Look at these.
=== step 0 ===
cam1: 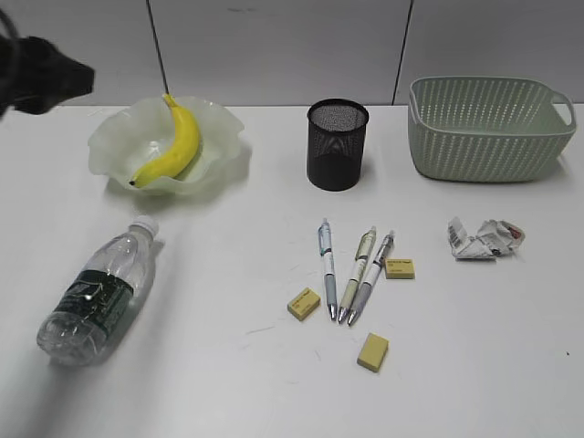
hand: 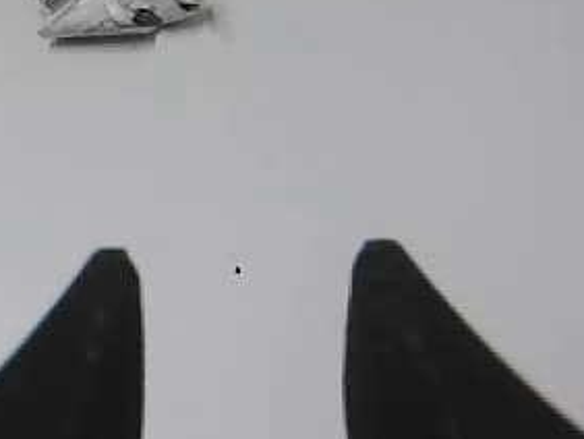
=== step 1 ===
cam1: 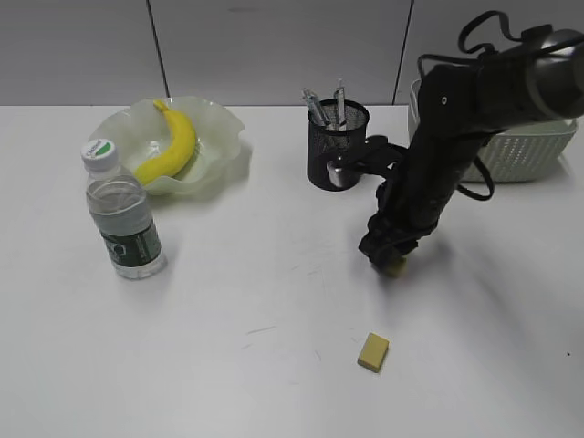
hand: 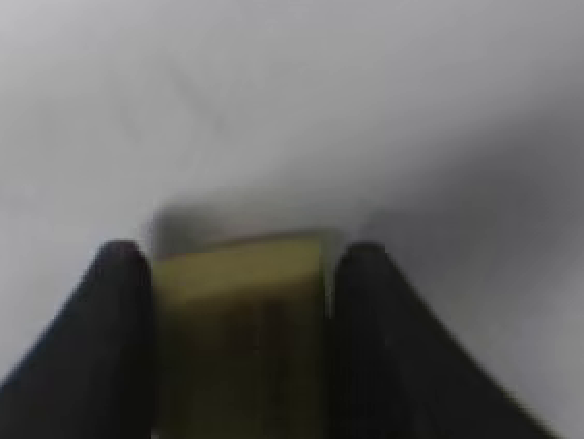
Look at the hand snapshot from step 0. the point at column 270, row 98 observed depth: 41.2cm
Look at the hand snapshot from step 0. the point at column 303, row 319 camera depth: 36.1cm
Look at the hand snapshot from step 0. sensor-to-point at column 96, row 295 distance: 10.4cm
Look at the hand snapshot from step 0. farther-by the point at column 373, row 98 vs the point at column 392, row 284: 30.3cm
